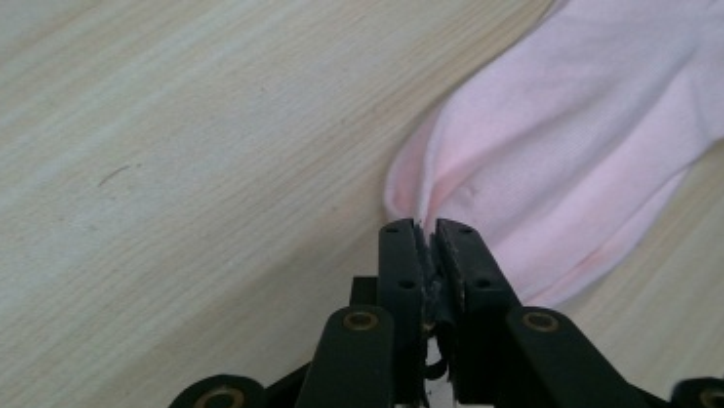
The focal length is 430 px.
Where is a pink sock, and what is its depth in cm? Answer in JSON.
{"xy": [547, 159], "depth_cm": 12.3}
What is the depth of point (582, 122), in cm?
13.0
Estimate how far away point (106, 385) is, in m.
0.11
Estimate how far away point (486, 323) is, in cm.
7.6
